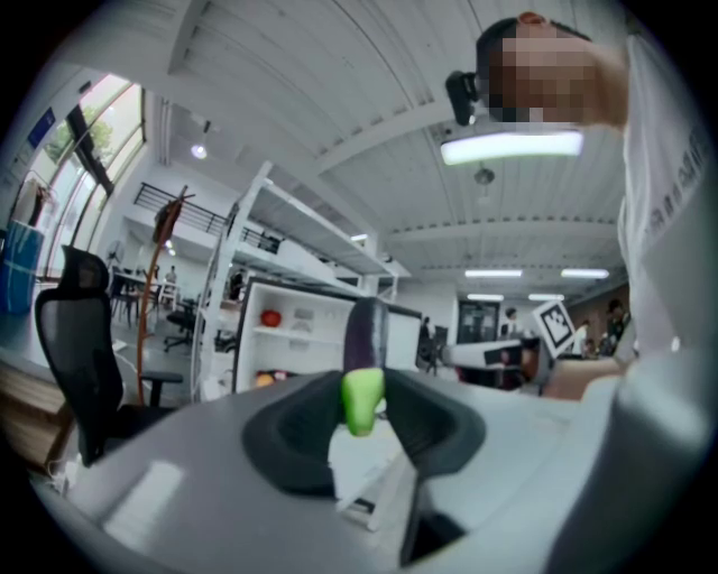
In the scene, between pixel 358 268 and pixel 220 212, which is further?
pixel 220 212

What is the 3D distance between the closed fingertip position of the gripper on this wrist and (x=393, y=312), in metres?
0.587

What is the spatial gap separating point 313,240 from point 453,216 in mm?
2099

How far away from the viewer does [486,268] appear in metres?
3.547

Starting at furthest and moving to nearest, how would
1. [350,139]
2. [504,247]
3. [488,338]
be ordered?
[488,338], [504,247], [350,139]

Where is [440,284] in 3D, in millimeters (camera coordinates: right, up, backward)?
(2579, 89, -5174)

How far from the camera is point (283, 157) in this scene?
1.453 meters

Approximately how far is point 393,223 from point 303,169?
1.735 metres

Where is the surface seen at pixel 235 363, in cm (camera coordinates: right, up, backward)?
(-42.2, -26.0, -46.5)

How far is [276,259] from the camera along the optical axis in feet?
3.088

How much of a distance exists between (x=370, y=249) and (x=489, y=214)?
6.223 ft

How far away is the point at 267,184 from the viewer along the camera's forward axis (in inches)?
33.60

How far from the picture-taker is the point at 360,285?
8.719ft

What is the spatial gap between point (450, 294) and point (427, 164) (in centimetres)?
421.3

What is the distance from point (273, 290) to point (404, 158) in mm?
1881

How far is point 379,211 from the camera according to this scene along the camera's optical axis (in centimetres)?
257.4

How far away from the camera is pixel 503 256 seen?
296.0 cm

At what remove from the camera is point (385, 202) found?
2.337 meters

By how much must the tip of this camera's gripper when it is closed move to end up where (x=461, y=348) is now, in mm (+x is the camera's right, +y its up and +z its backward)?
(117, -23, -75)

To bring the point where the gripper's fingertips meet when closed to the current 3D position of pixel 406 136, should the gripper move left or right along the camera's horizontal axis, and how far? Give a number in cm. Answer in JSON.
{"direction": "right", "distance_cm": 43.4}

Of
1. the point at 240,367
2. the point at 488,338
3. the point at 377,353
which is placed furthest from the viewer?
the point at 488,338

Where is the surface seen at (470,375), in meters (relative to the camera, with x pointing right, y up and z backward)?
(0.146, -0.117, -0.186)

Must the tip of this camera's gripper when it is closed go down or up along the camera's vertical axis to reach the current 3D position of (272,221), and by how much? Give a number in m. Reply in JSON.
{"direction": "up", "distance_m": 0.622}

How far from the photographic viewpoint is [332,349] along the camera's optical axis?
77.4 cm

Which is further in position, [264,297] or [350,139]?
[350,139]

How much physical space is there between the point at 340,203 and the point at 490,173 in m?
1.745

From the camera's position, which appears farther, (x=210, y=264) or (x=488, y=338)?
(x=488, y=338)
